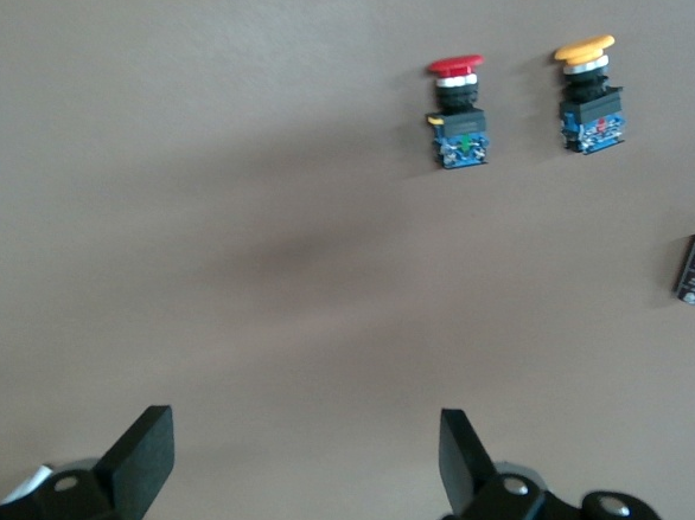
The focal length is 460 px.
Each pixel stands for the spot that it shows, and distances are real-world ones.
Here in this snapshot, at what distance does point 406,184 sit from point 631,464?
1.378 ft

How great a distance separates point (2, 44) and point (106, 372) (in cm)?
26.7

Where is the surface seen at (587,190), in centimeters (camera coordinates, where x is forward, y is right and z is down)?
(39.3, 20.6, -6.0)

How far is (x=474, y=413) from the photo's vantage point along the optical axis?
0.464 m

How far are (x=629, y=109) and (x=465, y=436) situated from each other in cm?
35.7

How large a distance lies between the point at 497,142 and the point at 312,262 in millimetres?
180

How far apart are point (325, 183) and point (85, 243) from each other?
0.197m

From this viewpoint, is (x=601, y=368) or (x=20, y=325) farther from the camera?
(x=601, y=368)

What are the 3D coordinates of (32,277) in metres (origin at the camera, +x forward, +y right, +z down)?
(0.366, -0.256, 0.014)

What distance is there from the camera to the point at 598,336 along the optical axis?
17.64 inches

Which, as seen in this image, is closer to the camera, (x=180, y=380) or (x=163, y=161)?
(x=163, y=161)

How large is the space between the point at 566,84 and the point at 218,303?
334 millimetres

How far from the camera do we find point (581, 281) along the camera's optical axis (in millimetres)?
424

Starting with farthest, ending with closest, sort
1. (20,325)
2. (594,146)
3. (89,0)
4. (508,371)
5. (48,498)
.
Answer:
(508,371) → (20,325) → (594,146) → (89,0) → (48,498)

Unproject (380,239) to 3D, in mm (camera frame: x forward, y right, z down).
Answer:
(388, 27, -17)

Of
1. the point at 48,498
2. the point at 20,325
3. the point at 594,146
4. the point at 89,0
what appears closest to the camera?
the point at 48,498

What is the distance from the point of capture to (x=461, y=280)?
0.410 metres

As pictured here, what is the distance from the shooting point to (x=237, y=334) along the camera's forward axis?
0.404 metres

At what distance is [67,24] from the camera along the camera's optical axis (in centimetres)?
30.7

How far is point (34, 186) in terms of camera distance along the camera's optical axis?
342mm

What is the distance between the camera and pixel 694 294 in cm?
41.6

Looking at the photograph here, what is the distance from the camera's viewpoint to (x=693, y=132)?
15.16 inches

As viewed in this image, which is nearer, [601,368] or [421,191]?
[421,191]
